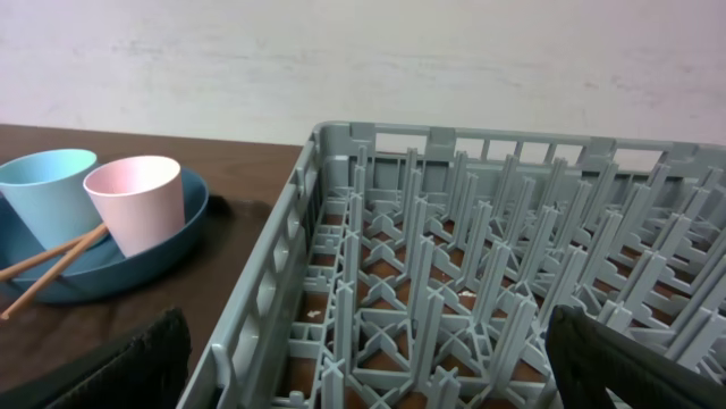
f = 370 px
<question>As seen from the camera, a string stretched from the gripper to the cup would run in which direction, right or left?
Options: right | left</question>
<answer>left</answer>
<question>To get the cup centred in the shot as soon as possible, should the camera turn right or left?
Options: left | right</question>
<answer>left</answer>
